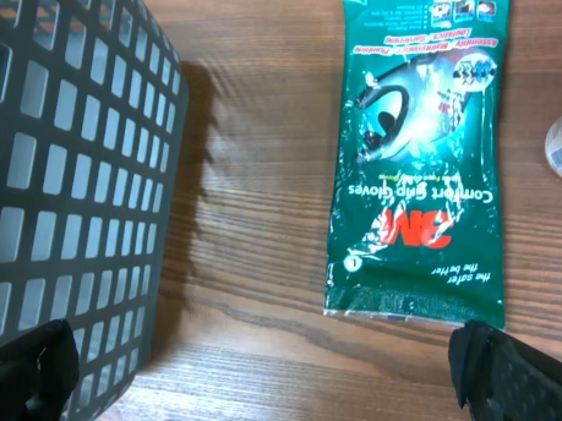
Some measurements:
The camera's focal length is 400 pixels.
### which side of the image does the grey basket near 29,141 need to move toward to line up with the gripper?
Right

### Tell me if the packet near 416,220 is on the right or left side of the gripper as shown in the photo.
Right

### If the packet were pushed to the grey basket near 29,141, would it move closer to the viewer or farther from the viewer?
Closer

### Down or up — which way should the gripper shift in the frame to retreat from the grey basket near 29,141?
Down

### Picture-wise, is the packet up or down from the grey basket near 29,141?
Down

